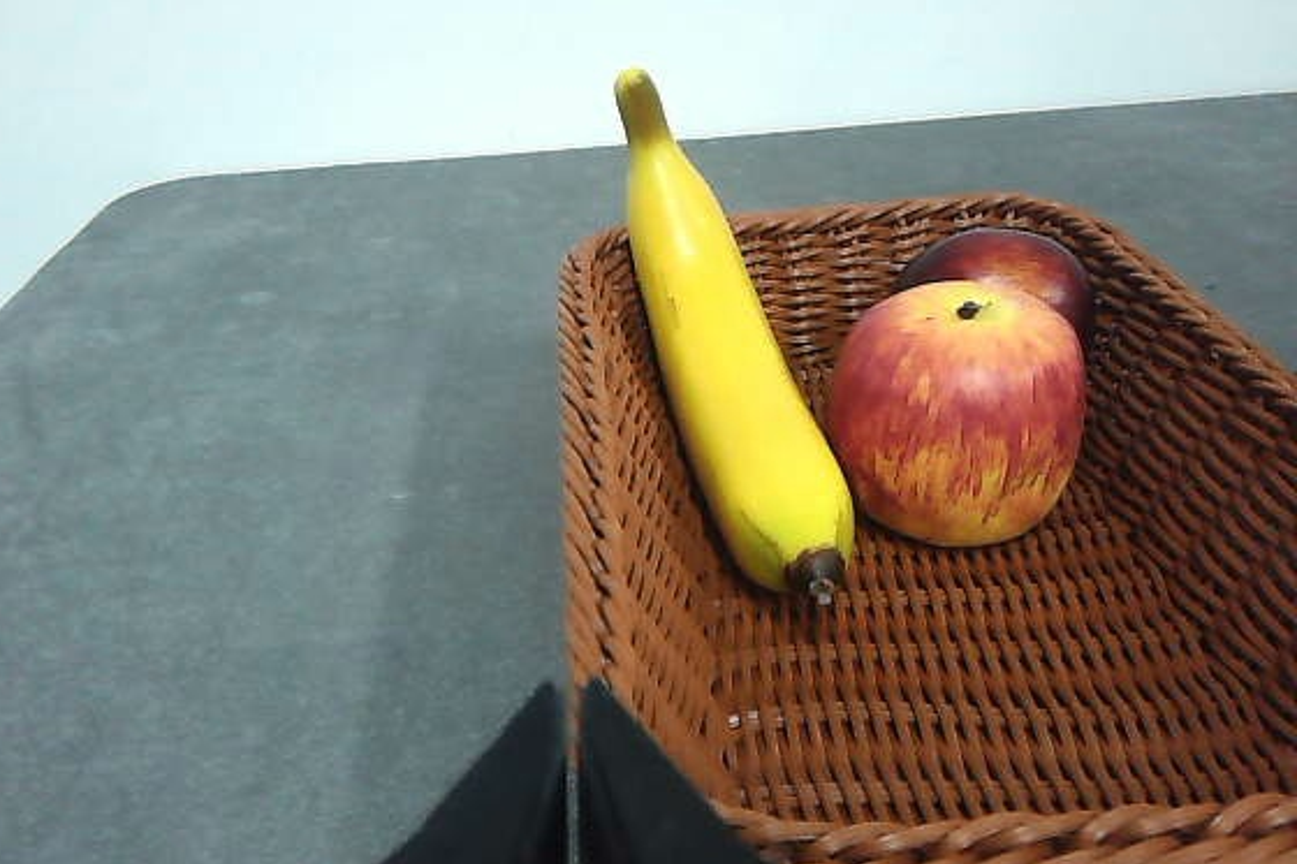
[request] The yellow banana less wide than 20 millimetres? Reply YES or NO.
[reply] NO
[request] Compare the depth of the yellow banana and the wicker basket. Which is farther? Tell me briefly.
[reply] The yellow banana is deeper.
[request] When you look at this picture and think about how far things are from the camera, which would you say is nearer, the red apple or the darker red fruit? Tell me briefly.
[reply] The red apple is in front.
